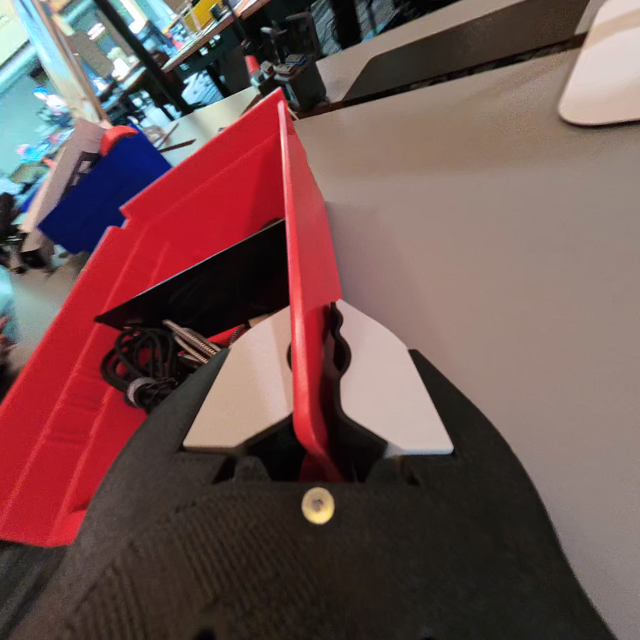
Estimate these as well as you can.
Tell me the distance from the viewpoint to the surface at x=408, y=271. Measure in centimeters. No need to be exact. around 21cm
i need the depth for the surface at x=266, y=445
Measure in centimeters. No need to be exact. around 7cm
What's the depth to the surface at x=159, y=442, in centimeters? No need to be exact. around 6cm
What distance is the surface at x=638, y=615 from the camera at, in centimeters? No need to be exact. around 9cm
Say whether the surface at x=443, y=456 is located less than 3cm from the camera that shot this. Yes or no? no
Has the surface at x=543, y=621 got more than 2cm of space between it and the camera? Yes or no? yes
